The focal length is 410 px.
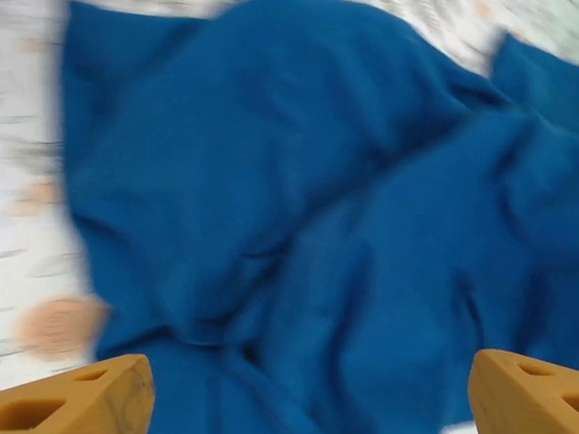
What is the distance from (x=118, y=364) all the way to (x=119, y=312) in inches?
5.36

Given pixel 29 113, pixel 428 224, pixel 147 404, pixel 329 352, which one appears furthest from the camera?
pixel 428 224

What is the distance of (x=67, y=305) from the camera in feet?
0.68

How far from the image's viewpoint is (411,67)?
0.30 meters

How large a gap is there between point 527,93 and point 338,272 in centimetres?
27.2

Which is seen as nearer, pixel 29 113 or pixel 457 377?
pixel 29 113

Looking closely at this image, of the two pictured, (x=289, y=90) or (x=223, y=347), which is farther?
(x=289, y=90)

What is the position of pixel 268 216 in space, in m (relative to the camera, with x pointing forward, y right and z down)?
(0.251, -0.013, 0.000)

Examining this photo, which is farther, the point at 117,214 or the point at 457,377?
the point at 457,377

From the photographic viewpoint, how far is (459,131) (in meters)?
0.28

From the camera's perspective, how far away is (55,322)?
20.6cm

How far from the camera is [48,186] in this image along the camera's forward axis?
8.27 inches

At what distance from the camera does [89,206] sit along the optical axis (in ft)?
0.69

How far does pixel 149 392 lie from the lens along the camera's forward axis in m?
0.10

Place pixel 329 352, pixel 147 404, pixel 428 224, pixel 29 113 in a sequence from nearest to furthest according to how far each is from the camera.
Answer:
pixel 147 404, pixel 29 113, pixel 329 352, pixel 428 224

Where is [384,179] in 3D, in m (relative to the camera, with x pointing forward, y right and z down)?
(0.263, 0.061, -0.024)

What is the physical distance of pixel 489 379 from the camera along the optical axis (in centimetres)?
8.3

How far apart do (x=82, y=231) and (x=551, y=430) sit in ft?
0.69

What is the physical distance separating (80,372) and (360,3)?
0.967ft

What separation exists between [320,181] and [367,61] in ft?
0.31

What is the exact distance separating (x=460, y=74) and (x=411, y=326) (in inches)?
7.87

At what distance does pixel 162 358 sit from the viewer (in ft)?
0.69

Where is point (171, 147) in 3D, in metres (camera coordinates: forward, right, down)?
(0.229, -0.065, -0.038)
